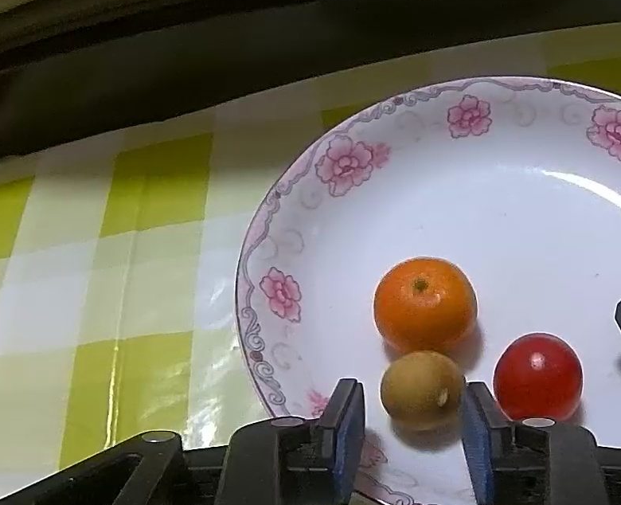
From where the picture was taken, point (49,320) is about 24.7 cm away.
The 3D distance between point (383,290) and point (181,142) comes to 15.8 cm.
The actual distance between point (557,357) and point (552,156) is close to 10.2 cm.
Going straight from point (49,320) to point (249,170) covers 11.5 cm.
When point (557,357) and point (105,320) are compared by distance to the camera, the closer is point (557,357).
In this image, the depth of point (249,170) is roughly 27.4 cm.
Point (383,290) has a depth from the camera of 18.6 cm.
